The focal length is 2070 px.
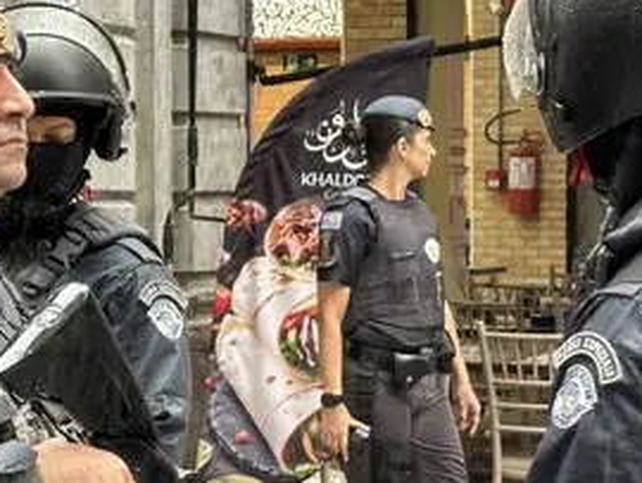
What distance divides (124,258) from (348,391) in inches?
123

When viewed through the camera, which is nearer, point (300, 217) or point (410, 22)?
point (300, 217)

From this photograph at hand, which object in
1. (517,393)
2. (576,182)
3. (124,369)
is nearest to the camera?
(124,369)

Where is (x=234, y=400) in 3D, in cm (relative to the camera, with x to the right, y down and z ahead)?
(-34, 63, 812)

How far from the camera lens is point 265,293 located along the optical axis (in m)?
8.17

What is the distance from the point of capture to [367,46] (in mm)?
13409

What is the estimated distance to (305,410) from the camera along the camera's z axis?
8.05 metres

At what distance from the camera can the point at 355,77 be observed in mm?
8374

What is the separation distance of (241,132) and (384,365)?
8.15ft

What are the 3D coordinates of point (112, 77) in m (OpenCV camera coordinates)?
(-0.50, -0.39, 4.92)

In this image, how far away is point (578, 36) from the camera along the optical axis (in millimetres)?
3051

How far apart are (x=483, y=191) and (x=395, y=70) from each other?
9292 millimetres

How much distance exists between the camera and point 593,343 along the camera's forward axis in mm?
2796

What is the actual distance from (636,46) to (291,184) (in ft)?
17.6

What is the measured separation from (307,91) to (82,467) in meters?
5.61

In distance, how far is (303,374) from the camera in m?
8.09

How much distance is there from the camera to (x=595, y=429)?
2737 mm

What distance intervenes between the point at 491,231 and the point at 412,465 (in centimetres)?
1009

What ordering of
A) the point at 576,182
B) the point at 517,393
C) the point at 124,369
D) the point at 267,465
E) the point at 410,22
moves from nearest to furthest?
the point at 124,369, the point at 576,182, the point at 267,465, the point at 517,393, the point at 410,22

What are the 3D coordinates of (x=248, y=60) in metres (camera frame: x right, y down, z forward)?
(-0.35, -0.88, 10.10)

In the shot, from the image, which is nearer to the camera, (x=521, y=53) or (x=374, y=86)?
(x=521, y=53)

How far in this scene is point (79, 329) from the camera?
2785 mm

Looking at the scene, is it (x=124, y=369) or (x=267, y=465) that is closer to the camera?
(x=124, y=369)
